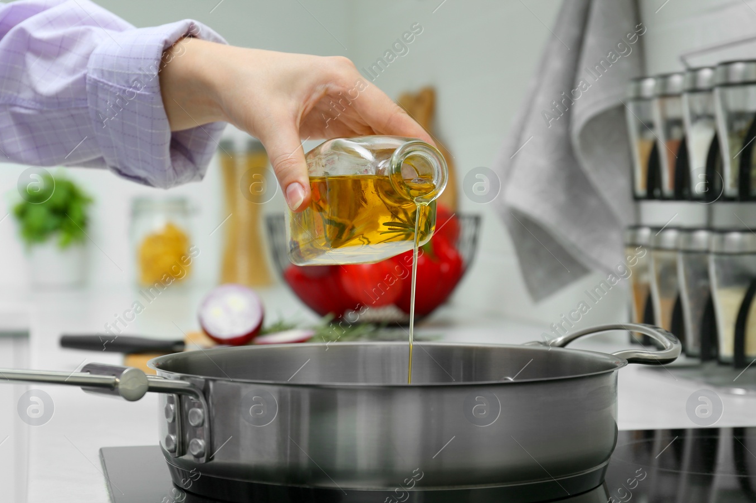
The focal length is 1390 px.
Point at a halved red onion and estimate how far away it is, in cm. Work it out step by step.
Pixel: (232, 314)
Opposite edges: (198, 313), (263, 316)
Span in pixels = √((263 − 198)² + (316 − 313)²) = 65 px
Actual span ≈ 6.4 cm
Depth = focal length × actual span ÷ span in pixels = 1390 × 6.4 ÷ 65 = 136.9 cm
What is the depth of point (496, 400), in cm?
81.7
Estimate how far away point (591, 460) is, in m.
0.858
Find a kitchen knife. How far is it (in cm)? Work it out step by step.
Pixel: (120, 344)
Opposite edges: (61, 341), (184, 346)
Span in pixels = √((184 − 61)² + (346 − 341)²) = 123 px
Actual span ≈ 11.0 cm
Depth = focal length × actual span ÷ span in pixels = 1390 × 11.0 ÷ 123 = 124.3 cm
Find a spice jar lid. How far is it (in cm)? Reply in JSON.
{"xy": [747, 72], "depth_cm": 112.8}
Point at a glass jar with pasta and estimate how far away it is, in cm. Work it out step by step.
Pixel: (162, 240)
Opposite edges: (161, 197), (163, 286)
Span in pixels = √((163 − 161)² + (286 − 197)²) = 89 px
Actual span ≈ 13.1 cm
Depth = focal length × actual span ÷ span in pixels = 1390 × 13.1 ÷ 89 = 204.6 cm
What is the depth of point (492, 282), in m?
1.808
